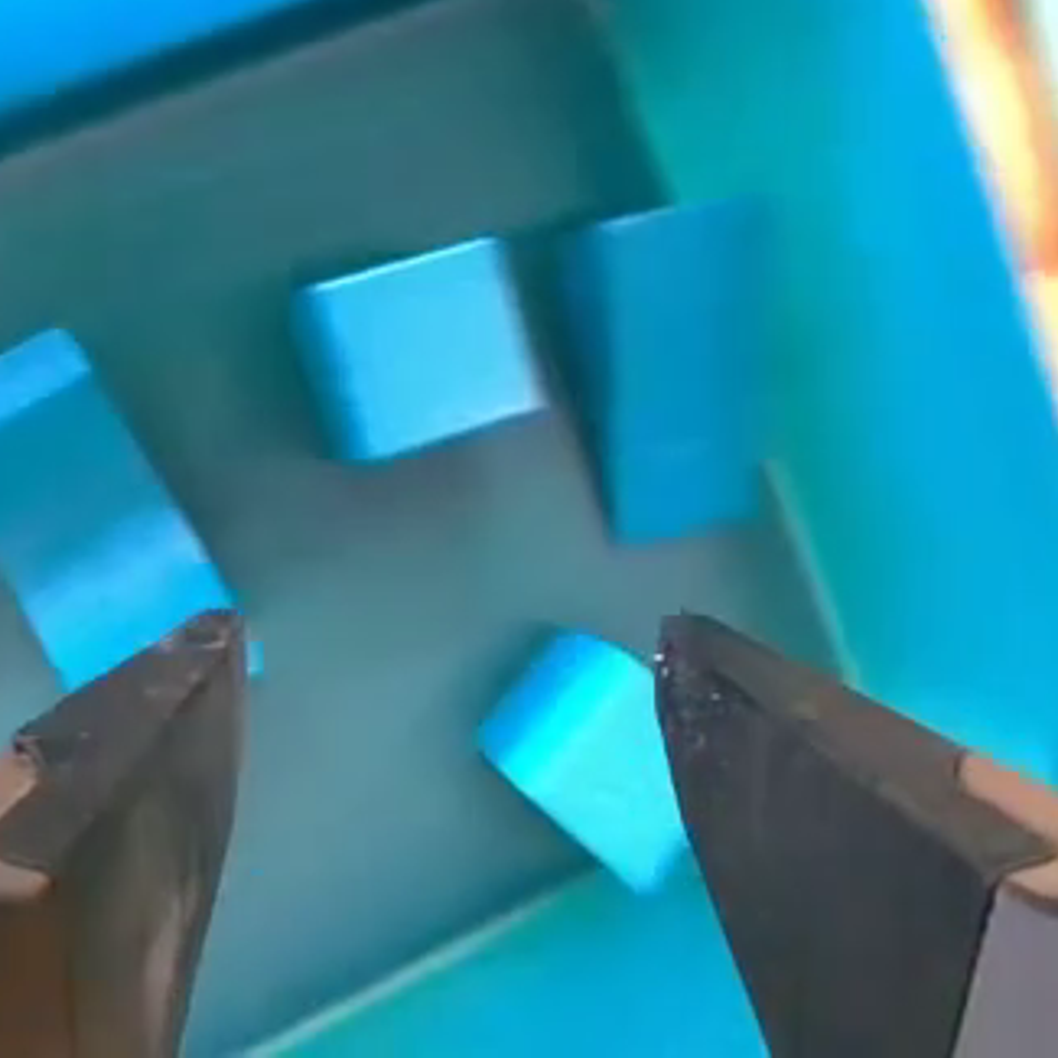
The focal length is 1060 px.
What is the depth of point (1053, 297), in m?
0.23
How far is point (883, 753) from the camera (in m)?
0.07
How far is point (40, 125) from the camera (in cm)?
17.8
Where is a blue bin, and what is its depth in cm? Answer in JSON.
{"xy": [177, 99], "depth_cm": 18.6}
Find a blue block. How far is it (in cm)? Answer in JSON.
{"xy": [408, 327], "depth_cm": 16.7}
